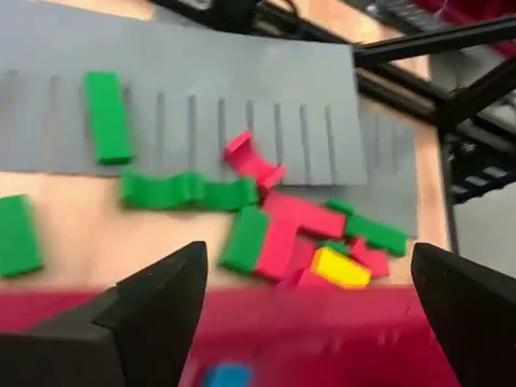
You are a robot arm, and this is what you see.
Input: In photo terms, if a rope tied to the green block at x=12, y=241 is pulled rightwards, does the green block at x=12, y=241 move toward the centre or away from the centre?
[1] away from the centre [2] toward the centre
Output: 2
Input: When packing items in order from the camera's right side to its left side, would the gripper be packed after the yellow block at x=334, y=267?
[1] no [2] yes
Output: 2
Input: If x were measured leftward from the right edge, which of the green block at x=12, y=241 and the image centre would have the higher x, the centre or the object?
[1] the centre [2] the object
Output: 2
